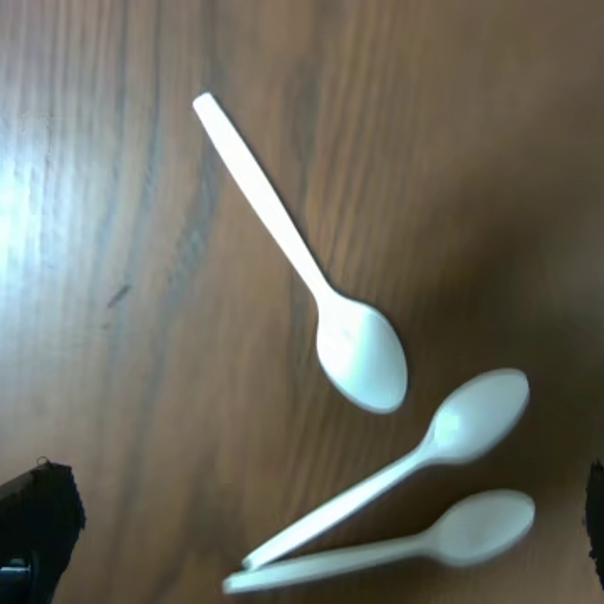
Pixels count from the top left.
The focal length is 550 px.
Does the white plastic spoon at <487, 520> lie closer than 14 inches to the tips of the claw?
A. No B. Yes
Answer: B. Yes
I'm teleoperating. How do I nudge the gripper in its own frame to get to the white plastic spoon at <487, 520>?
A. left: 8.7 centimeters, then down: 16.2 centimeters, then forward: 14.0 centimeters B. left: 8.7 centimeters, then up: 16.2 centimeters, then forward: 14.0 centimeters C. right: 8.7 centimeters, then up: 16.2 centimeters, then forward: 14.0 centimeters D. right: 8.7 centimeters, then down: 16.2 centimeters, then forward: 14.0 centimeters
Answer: D. right: 8.7 centimeters, then down: 16.2 centimeters, then forward: 14.0 centimeters
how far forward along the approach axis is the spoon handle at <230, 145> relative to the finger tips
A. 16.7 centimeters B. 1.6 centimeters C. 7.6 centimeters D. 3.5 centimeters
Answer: A. 16.7 centimeters
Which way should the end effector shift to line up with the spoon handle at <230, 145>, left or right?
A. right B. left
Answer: B. left
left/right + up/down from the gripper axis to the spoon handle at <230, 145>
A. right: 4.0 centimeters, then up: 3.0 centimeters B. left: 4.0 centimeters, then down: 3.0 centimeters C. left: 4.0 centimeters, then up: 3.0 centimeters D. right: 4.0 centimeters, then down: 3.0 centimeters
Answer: C. left: 4.0 centimeters, then up: 3.0 centimeters
